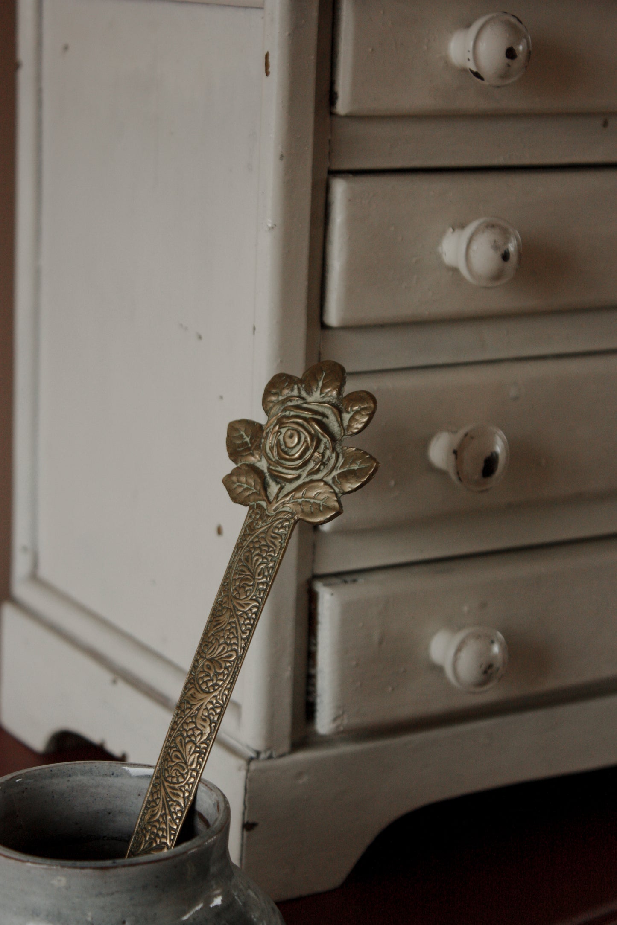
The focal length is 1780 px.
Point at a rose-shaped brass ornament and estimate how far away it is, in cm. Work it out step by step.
Location: (276, 505)
Edge pixels: (142, 853), (335, 365)
Size in the image = √((335 - 142)² + (853 - 365)²) = 525 px
True size ≈ 20.1 cm
Distance = focal length · true size / size in the image = 1780 · 20.1 / 525 = 68.1 cm
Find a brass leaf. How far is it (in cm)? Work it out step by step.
Location: (314, 502)
Edge pixels: (281, 499), (340, 505)
Size in the image = √((340 - 281)² + (505 - 499)²) = 59 px
True size ≈ 2.2 cm
Distance = focal length · true size / size in the image = 1780 · 2.2 / 59 = 66.4 cm
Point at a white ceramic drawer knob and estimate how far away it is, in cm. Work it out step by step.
Location: (492, 49)
Edge pixels: (448, 52), (530, 46)
Size in the image = √((530 - 448)² + (52 - 46)²) = 82 px
True size ≈ 3.2 cm
Distance = focal length · true size / size in the image = 1780 · 3.2 / 82 = 69.5 cm
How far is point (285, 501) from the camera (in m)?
0.686
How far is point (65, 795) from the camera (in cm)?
66.6
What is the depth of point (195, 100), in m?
0.757
